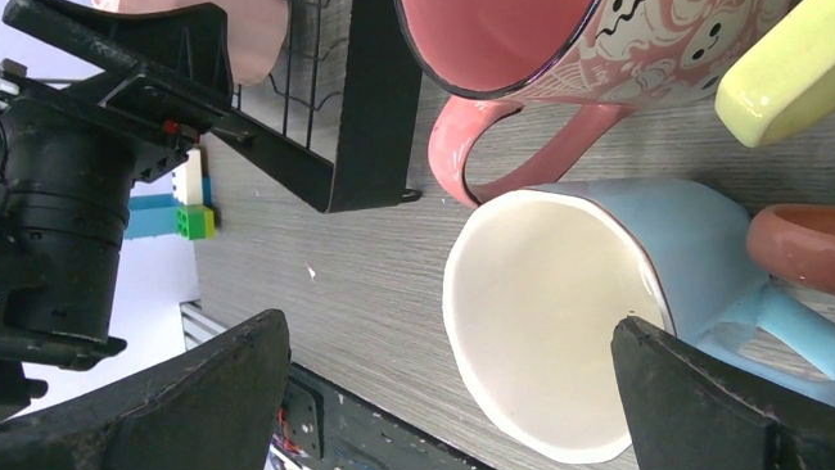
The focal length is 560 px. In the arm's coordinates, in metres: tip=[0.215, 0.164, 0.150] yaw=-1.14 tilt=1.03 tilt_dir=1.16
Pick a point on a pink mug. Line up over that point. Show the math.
Pink mug: pixel (601, 26)
Going straight down, the gripper lands at: (590, 287)
Offset right in the picture ≈ 0.027 m
Offset up in the picture ≈ 0.076 m
Picture right, in the arm's axes = (cos(yaw), sin(yaw)) = (cos(-1.14), sin(-1.14)) = (0.418, -0.909)
Picture up, in the arm's axes = (-sin(yaw), cos(yaw)) = (0.909, 0.418)
Move = offset right × picture right + offset up × picture up = 0.027 × (0.418, -0.909) + 0.076 × (0.909, 0.418) = (0.080, 0.007) m
Target = tip + move = (0.215, 0.164) + (0.080, 0.007) = (0.295, 0.171) m
Length of the move = √(0.080² + 0.007²) = 0.080 m
Lined up before moving (within 0.02 m)? 0.080 ≥ 0.02, so no
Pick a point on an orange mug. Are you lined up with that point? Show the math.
Orange mug: pixel (825, 247)
Going straight down, the gripper lands at: (590, 287)
Offset right in the picture ≈ 0.071 m
Offset up in the picture ≈ 0.023 m
Picture right, in the arm's axes = (cos(yaw), sin(yaw)) = (cos(-1.14), sin(-1.14)) = (0.418, -0.909)
Picture up, in the arm's axes = (-sin(yaw), cos(yaw)) = (0.909, 0.418)
Move = offset right × picture right + offset up × picture up = 0.071 × (0.418, -0.909) + 0.023 × (0.909, 0.418) = (0.051, -0.055) m
Target = tip + move = (0.215, 0.164) + (0.051, -0.055) = (0.266, 0.109) m
Length of the move = √(0.051² + (-0.055)²) = 0.075 m
Lined up (within 0.02 m)? 0.075 ≥ 0.02, so no
